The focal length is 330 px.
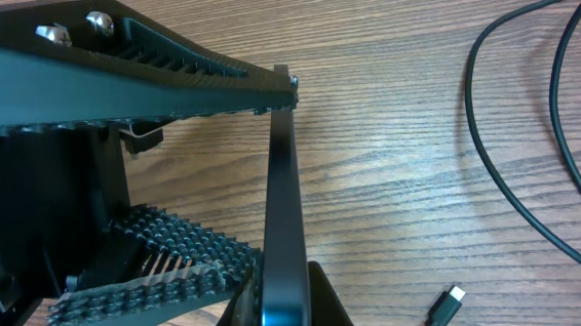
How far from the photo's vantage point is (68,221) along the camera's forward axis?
12.7cm

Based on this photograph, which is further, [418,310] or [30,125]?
[418,310]

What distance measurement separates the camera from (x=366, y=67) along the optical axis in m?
0.270

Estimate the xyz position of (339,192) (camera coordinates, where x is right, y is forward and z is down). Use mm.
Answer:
(38, 257, 22)

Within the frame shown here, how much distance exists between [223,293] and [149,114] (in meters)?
0.080

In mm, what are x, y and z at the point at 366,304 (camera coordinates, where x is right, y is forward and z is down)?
(55, 237, 101)

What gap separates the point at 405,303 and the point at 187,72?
0.707 ft

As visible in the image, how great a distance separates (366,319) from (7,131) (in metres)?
0.231

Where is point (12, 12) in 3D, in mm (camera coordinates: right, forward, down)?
(-61, 73, -33)

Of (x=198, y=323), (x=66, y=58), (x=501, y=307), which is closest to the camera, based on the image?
(x=66, y=58)

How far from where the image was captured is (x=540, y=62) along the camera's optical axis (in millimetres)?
237

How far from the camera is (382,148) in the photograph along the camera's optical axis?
0.255 m

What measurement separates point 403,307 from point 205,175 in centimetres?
18.5

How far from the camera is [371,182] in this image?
0.252 meters

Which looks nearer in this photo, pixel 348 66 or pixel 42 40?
pixel 42 40

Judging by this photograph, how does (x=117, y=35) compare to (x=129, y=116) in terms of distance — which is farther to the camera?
(x=117, y=35)

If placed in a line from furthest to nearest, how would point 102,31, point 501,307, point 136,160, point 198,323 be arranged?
1. point 136,160
2. point 198,323
3. point 501,307
4. point 102,31

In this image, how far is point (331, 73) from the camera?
0.908 feet

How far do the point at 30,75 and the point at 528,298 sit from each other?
0.902ft

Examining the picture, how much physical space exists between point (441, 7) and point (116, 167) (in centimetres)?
26.3

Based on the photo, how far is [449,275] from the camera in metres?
0.227

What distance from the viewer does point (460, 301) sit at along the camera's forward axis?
0.221 metres

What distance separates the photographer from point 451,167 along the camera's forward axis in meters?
0.240
